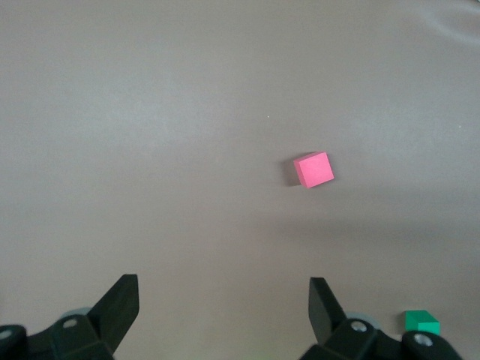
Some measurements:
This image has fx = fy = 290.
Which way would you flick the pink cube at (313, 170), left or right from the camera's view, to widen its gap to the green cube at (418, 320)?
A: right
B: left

B: left

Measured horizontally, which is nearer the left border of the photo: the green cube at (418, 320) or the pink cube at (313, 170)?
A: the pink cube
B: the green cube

A: the pink cube

